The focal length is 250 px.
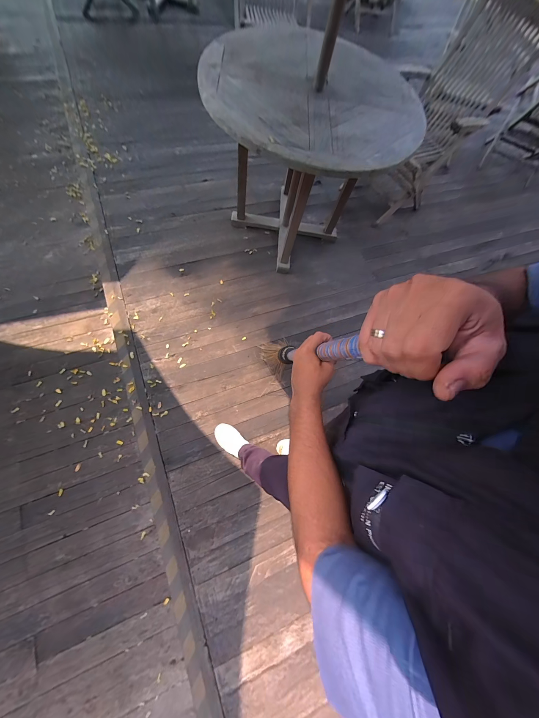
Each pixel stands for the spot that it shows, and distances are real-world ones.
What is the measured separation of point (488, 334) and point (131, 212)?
1.963m

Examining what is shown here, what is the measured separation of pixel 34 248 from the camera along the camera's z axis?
1.541 meters

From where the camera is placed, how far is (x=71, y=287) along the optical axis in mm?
1503

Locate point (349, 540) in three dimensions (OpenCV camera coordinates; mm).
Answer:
(96, 216, 293)

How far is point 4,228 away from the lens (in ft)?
5.051

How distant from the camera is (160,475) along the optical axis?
1.145m

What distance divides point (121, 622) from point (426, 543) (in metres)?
1.511

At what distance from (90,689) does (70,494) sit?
0.717 metres

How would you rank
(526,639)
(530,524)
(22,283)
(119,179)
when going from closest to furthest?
(526,639), (530,524), (22,283), (119,179)

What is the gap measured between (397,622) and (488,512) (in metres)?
0.114

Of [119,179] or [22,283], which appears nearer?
[22,283]

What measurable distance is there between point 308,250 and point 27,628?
88.87 inches

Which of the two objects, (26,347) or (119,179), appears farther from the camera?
(119,179)

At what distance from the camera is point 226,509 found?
1.136 m

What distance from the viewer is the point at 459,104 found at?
4.471ft

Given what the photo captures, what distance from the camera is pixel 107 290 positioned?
1.352 meters

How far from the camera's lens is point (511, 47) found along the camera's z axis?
1.171 meters

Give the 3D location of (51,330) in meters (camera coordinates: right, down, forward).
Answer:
(-1.224, -0.160, 1.378)

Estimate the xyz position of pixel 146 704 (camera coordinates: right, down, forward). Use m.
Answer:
(-0.483, 1.355, 0.962)

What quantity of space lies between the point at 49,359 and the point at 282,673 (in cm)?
181.0

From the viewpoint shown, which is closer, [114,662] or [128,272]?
[114,662]

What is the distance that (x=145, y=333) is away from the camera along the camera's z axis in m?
1.340

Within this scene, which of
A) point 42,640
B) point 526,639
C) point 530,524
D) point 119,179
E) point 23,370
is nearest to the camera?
point 526,639
